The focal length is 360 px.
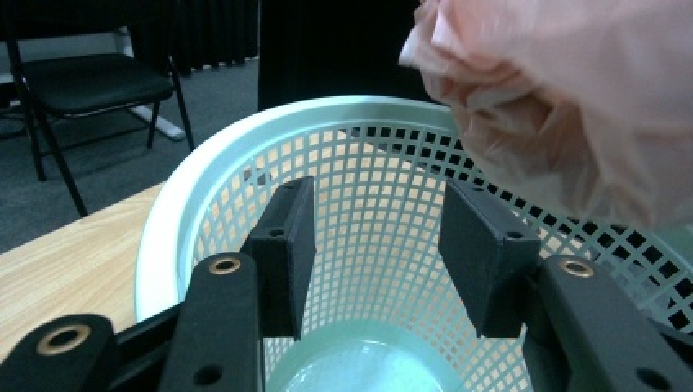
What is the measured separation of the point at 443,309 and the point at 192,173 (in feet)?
0.695

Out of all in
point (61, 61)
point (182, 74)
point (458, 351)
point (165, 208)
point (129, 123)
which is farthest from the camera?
point (182, 74)

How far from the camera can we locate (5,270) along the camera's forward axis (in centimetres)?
38.9

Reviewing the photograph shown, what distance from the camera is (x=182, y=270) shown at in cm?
10.6

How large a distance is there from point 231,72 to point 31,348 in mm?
2880

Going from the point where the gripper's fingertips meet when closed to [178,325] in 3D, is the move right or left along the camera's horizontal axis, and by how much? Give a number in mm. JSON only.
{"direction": "left", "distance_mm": 36}

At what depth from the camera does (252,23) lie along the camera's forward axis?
2751mm

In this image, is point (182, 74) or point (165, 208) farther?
point (182, 74)

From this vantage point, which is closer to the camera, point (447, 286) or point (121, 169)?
point (447, 286)

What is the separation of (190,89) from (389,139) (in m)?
2.414

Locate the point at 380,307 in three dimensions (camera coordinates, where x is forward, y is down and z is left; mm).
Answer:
(298, 94, -28)

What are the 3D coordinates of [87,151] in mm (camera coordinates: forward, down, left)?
(1621, -209, 1194)

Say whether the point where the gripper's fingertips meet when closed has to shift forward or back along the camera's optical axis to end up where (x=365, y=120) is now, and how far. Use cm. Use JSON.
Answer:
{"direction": "forward", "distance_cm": 12.5}

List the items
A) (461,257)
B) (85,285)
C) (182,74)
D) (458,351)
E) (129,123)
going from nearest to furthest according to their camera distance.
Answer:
1. (461,257)
2. (458,351)
3. (85,285)
4. (129,123)
5. (182,74)

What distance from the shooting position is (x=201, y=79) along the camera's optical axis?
2.467 m

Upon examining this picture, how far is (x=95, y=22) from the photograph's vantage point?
44.79 inches

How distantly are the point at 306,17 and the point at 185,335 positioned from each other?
5.256 feet

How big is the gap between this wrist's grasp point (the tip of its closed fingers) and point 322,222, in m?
0.152

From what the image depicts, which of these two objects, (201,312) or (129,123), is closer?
(201,312)

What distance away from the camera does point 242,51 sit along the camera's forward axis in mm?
2816

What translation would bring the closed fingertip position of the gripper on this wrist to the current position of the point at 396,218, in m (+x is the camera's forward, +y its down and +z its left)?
(0.157, 0.014, -0.028)

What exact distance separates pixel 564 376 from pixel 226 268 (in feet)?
0.217

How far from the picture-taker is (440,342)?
28.2cm

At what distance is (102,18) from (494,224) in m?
1.465

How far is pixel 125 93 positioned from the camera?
1166mm

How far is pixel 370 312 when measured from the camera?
0.982ft

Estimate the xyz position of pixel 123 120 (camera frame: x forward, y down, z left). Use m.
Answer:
(1.847, -0.401, 1.171)
